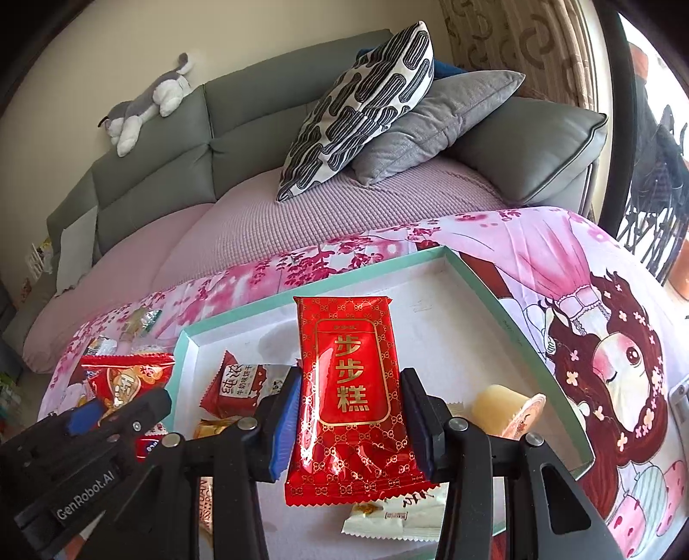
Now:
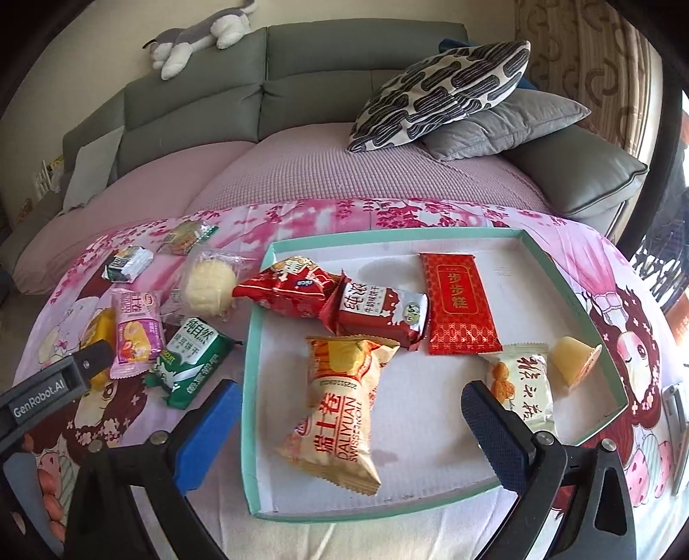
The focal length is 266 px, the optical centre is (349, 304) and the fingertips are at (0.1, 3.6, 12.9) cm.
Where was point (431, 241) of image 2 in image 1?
[336, 291]
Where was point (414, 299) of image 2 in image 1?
[281, 373]
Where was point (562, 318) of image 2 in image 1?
[502, 350]
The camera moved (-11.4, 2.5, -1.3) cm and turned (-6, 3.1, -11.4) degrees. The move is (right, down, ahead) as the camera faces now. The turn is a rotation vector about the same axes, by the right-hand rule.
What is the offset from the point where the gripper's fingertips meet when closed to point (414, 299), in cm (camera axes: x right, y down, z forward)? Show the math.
Same point in image 1: (281, 373)
Lens distortion: small
Without the rotation = (281, 373) rotated by (6, -3.1, 11.4) degrees = (257, 329)
Disparity in x = 257 - 414 = -157 px
Pixels from centre = 257 - 349 = -92 px
Depth = (focal length * move right - pixels from centre * move ahead) / disparity = (266 * (-11.4) - (-92) * (-1.3)) / (-157) = (-3032.4 - 119.6) / (-157) = -3152 / (-157) = 20.1 cm
Right of the camera: about 5.1 cm
Down from the camera: about -0.4 cm
Offset = (right, down, depth) - fingertips = (5.1, -0.4, 20.1) - (0.1, 3.6, 12.9) = (5.0, -4.0, 7.2) cm
Is that point where the fingertips would close? no
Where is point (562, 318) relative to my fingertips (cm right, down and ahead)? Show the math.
Same point in image 1: (502, 350)
Lens distortion: too large to triangulate
Depth: about 20.5 cm
Right of the camera: about 21.6 cm
Down from the camera: about 1.4 cm
Offset = (right, down, depth) - fingertips = (21.6, 1.4, 20.5) - (0.1, 3.6, 12.9) = (21.5, -2.2, 7.6) cm
Is that point where the fingertips would close? no
